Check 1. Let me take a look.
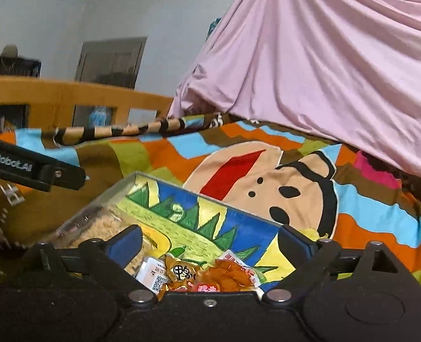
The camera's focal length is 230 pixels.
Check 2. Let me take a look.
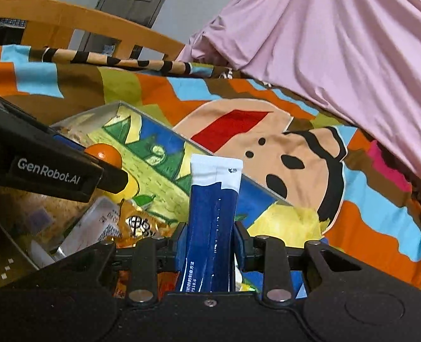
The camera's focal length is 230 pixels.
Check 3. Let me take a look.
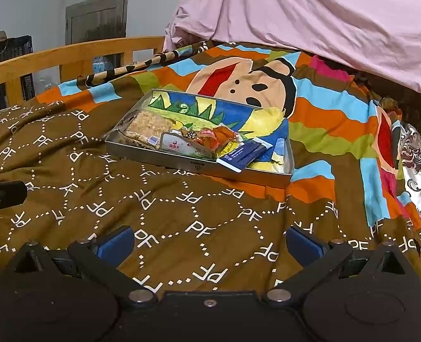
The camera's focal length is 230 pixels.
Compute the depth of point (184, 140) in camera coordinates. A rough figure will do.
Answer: Around 39 centimeters
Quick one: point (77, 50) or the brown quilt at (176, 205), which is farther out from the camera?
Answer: Point (77, 50)
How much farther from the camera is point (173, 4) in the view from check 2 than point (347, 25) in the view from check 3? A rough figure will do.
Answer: 55 centimeters
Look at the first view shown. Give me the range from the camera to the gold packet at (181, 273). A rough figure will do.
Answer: Around 25 centimeters
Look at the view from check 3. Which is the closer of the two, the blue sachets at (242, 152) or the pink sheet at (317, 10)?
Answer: The blue sachets
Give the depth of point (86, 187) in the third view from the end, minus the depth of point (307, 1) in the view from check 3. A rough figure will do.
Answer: -34 centimeters
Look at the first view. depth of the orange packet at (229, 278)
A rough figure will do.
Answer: Around 26 centimeters
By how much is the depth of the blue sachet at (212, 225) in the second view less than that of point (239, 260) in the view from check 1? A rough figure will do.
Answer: 19 centimeters
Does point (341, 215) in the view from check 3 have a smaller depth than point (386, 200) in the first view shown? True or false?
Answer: True
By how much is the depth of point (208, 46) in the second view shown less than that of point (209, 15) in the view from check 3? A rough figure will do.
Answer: 20 centimeters
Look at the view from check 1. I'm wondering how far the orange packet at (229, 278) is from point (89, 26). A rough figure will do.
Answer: Around 235 centimeters
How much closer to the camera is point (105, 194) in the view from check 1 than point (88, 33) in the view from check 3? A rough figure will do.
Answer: 124 centimeters
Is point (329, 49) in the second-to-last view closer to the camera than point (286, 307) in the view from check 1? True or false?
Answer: False
